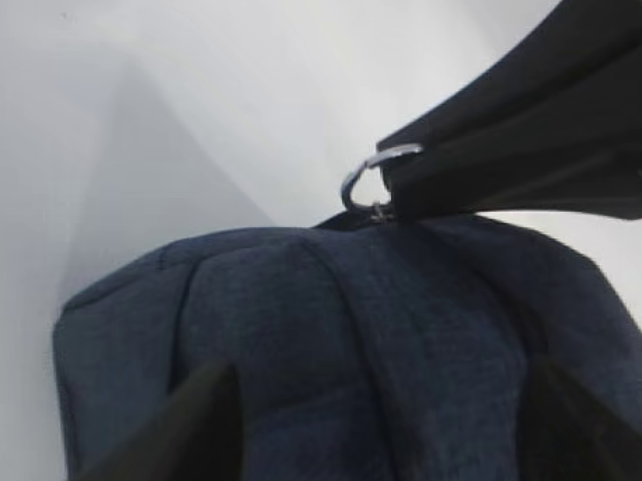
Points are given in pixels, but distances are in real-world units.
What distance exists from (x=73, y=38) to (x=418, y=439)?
0.839ft

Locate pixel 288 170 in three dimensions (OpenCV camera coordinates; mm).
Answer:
(-16, -34, 338)

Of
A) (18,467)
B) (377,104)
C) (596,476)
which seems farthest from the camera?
(377,104)

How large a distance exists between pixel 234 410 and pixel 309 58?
0.896 feet

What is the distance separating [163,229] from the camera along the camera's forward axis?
1.004 ft

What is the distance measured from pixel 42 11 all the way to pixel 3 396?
15.8cm

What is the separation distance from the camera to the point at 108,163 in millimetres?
301

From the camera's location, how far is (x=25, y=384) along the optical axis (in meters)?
0.27

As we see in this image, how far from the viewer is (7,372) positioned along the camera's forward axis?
271mm

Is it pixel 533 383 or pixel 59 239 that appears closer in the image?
pixel 533 383

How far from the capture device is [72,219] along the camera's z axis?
0.954 feet

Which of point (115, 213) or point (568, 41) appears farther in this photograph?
point (115, 213)

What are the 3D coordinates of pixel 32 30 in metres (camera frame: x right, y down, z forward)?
(-0.120, -0.088, 0.298)

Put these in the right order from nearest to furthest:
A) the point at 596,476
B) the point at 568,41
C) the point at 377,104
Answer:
the point at 596,476
the point at 568,41
the point at 377,104

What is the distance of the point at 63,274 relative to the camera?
0.29 m

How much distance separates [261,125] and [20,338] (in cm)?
14.1

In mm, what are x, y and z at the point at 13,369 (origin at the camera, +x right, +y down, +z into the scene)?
(-115, 48, 272)

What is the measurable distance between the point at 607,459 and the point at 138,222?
9.81 inches

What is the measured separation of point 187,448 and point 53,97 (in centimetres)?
24.2

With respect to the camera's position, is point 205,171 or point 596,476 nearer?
point 596,476

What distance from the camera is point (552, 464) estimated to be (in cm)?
9.8

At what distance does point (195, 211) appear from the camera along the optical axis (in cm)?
31.4

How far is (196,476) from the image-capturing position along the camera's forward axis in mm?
95
